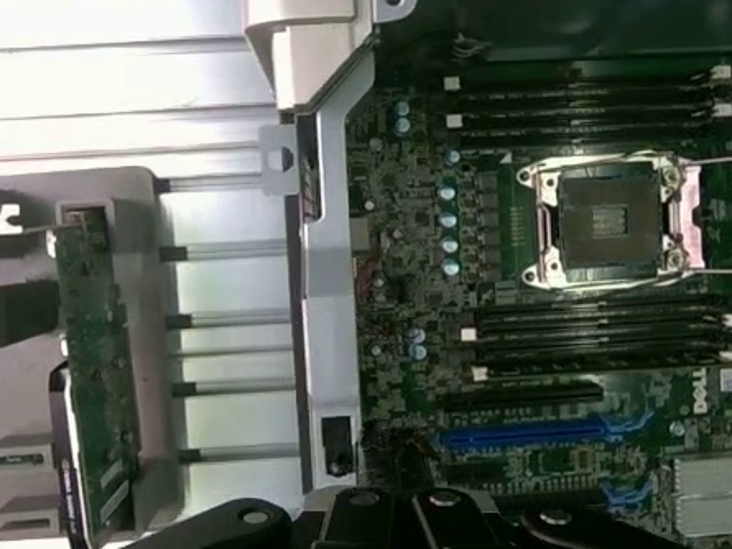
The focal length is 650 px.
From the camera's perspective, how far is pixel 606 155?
1.183ft

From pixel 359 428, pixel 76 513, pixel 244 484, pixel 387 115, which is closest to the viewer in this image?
pixel 359 428

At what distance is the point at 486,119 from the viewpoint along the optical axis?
355 mm

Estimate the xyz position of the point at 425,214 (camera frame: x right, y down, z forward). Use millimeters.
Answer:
(33, -33, 359)

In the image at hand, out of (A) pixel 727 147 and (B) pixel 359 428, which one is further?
(A) pixel 727 147

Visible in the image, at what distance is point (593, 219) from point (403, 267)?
0.359 feet

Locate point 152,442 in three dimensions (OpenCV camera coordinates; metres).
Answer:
(-0.123, 0.097, 0.375)

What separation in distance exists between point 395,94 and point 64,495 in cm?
26.2

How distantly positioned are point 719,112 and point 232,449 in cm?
33.2

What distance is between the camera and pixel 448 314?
364 millimetres

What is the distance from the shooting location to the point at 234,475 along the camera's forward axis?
15.15 inches

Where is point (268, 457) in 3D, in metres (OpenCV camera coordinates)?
(-0.057, 0.108, 0.385)

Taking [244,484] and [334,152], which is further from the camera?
[244,484]

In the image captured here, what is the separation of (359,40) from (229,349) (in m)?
0.22

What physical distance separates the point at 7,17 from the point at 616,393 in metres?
0.41

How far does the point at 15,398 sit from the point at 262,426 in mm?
143

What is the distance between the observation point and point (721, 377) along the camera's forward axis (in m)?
0.37

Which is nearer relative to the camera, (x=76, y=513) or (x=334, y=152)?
(x=334, y=152)

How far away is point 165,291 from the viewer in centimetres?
37.7

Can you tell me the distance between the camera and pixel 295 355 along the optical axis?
376 millimetres

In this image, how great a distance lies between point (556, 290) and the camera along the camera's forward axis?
364 millimetres

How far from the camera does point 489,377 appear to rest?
35.3 cm

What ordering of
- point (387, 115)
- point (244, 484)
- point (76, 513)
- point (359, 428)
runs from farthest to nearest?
1. point (244, 484)
2. point (387, 115)
3. point (76, 513)
4. point (359, 428)
